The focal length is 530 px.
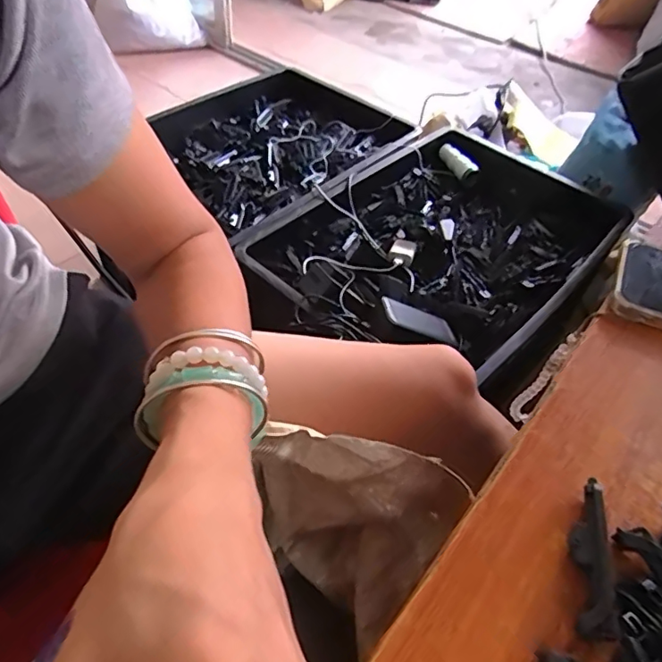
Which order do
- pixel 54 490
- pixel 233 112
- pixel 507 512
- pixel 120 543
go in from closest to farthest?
pixel 120 543, pixel 507 512, pixel 54 490, pixel 233 112

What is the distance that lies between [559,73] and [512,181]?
1.459 metres

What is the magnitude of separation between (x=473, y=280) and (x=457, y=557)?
673mm

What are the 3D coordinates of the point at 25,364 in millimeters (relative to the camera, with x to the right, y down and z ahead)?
(-182, 19, 318)

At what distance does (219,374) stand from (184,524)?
8.1 cm

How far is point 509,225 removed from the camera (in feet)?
3.208

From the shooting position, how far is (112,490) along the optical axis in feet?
1.459

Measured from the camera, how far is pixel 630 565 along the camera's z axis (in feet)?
0.873

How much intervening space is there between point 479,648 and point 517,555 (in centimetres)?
4.7

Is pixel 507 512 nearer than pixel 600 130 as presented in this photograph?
Yes

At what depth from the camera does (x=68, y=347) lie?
0.352 metres

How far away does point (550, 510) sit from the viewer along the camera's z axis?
0.278 meters

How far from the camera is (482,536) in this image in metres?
0.268

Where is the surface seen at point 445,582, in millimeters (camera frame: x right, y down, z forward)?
(53, 116, 253)

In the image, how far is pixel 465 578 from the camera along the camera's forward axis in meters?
0.254

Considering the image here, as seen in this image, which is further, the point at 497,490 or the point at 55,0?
the point at 497,490

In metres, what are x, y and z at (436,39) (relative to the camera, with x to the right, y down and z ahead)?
(0.453, -1.255, 2.227)

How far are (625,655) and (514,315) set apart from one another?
24.89 inches

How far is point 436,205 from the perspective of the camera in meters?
1.003

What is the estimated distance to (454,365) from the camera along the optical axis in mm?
463

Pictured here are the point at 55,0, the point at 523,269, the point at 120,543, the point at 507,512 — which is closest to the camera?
the point at 120,543

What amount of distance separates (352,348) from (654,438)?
0.239 m

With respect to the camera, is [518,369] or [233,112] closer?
[233,112]
